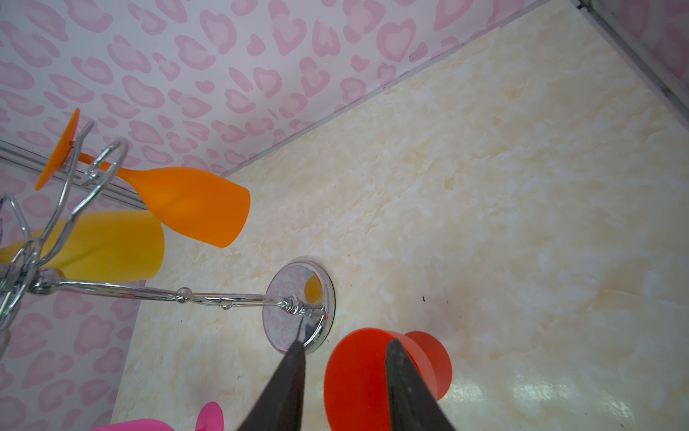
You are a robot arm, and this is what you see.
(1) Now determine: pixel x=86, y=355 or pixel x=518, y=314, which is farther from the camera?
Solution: pixel x=86, y=355
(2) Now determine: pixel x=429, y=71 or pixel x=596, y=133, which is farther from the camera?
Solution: pixel x=429, y=71
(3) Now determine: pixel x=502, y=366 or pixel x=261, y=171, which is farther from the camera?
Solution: pixel x=261, y=171
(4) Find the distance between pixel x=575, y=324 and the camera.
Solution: 10.0in
